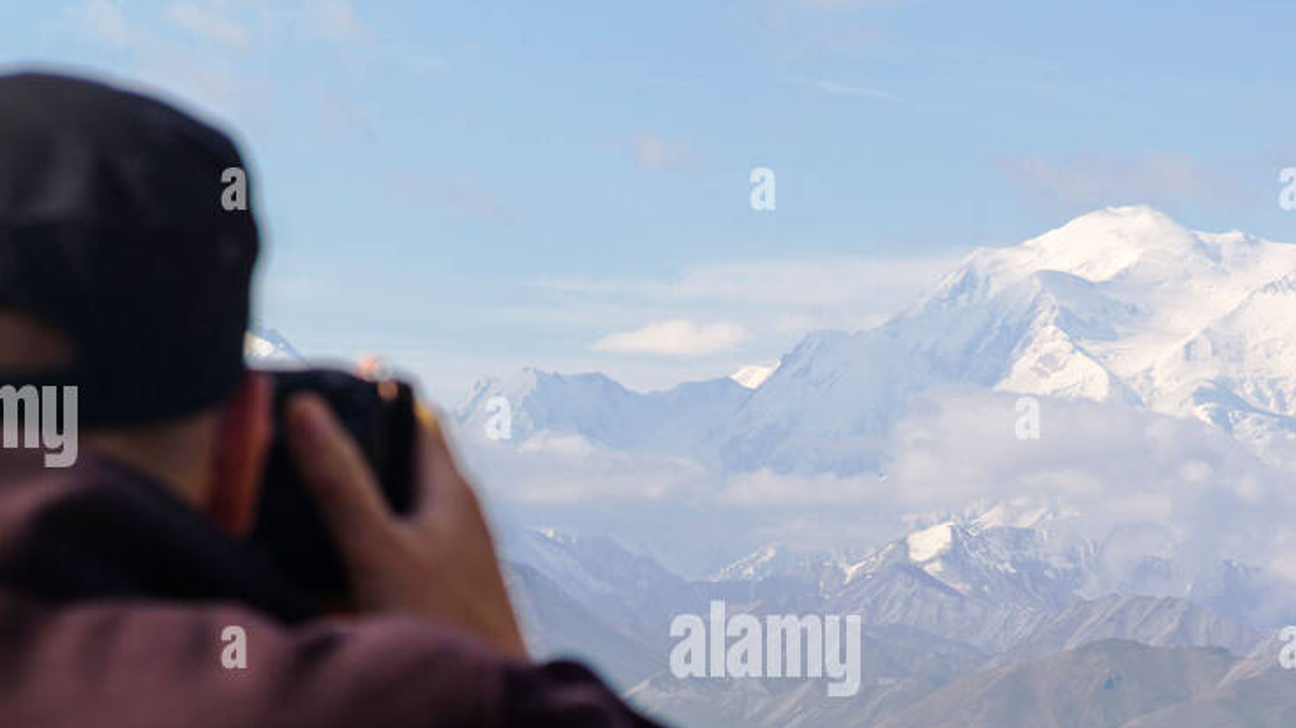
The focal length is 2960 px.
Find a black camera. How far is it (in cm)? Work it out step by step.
Location: (293, 499)
Opposite edges: (286, 573), (369, 381)
Span in pixels = √((369 − 286)² + (573 − 381)²) = 209 px
Actual span ≈ 9.0 cm
Depth = focal length × actual span ÷ span in pixels = 2960 × 9.0 ÷ 209 = 127.5 cm
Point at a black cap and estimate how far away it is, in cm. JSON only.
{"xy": [37, 237], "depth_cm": 118.2}
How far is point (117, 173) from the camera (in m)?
1.204
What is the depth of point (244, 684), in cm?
111.1
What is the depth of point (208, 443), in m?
1.240
